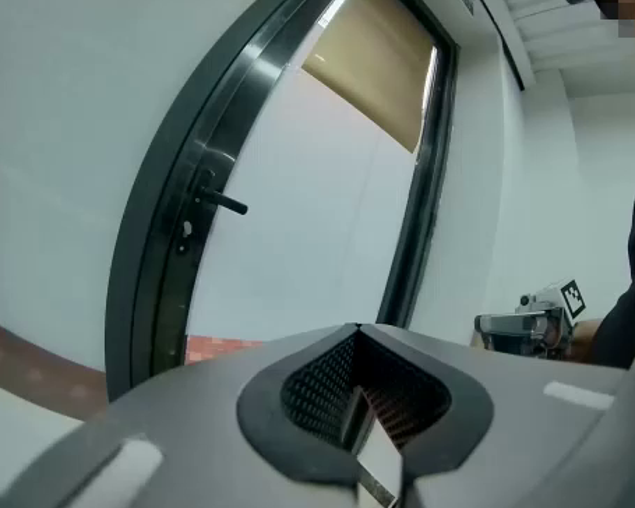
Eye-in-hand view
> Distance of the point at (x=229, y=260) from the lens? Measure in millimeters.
Approximately 549mm.
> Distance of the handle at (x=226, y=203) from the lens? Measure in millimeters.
Approximately 482mm.
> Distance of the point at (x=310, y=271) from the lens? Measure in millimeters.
Approximately 658mm.
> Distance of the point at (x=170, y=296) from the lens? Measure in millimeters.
Approximately 487mm.
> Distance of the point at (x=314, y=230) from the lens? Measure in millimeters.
Approximately 642mm.
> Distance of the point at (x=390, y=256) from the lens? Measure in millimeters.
Approximately 792mm.
